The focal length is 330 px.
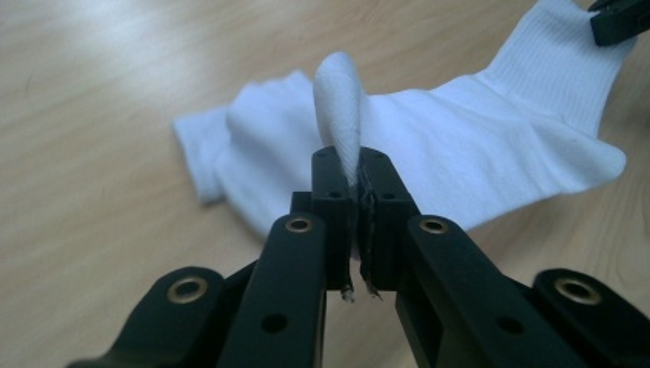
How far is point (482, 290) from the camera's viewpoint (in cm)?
5.7

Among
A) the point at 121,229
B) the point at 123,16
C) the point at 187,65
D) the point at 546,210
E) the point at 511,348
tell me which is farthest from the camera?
the point at 123,16

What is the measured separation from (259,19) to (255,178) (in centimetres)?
18.3

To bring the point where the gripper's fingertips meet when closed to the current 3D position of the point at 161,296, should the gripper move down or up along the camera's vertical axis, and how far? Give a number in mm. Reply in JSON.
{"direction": "down", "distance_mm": 18}

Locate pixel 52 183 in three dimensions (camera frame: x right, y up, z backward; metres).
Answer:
(-0.165, 0.001, -0.200)

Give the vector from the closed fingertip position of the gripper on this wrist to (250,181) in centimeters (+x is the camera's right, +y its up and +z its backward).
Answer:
(-5.4, 0.3, -8.5)

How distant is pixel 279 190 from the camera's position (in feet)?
0.626

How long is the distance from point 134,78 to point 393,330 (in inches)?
9.91

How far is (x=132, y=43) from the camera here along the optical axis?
0.901 feet

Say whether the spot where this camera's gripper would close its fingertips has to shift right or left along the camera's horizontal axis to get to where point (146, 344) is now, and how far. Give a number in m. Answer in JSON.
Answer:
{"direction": "left", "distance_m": 0.037}

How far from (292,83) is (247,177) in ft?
0.277

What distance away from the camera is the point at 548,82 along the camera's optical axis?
0.674 ft

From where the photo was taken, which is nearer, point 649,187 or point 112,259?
point 112,259

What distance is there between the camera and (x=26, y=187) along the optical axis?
0.198 metres

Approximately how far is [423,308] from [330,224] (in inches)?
1.15

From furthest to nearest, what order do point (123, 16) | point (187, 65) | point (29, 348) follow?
point (123, 16) → point (187, 65) → point (29, 348)

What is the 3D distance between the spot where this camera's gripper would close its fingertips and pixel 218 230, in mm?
108

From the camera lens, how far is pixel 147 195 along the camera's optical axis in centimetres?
20.0

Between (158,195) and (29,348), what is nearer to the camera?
(29,348)

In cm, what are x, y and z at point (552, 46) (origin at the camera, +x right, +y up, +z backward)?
(15.2, 9.2, -22.1)

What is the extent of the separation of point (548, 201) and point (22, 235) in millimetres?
312

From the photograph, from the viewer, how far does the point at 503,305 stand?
0.176 ft

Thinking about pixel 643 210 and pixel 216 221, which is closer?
pixel 216 221

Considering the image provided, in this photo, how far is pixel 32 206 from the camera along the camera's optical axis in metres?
0.192

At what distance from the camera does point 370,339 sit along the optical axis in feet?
0.538

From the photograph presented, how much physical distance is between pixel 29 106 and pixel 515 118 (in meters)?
0.317

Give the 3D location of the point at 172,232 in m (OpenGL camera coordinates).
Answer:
(-0.086, -0.027, -0.188)
